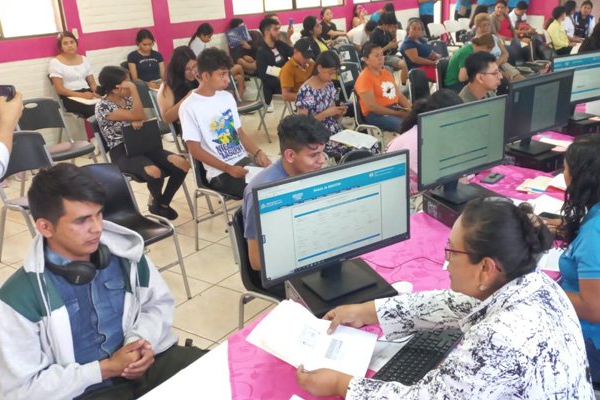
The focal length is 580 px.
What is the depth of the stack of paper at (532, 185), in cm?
296.7
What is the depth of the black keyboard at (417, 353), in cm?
162.7
